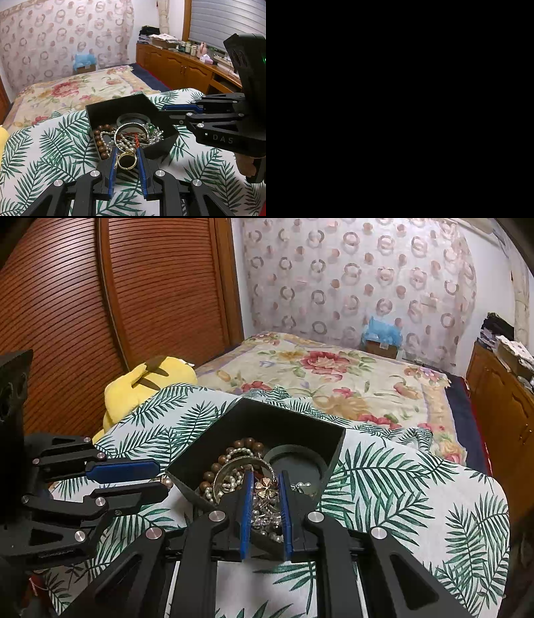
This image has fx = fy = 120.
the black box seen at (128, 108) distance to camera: 0.27 meters
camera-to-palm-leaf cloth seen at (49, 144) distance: 0.20 meters
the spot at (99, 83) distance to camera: 1.08 meters
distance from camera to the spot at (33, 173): 0.14 meters
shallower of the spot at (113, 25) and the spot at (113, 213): the spot at (113, 213)
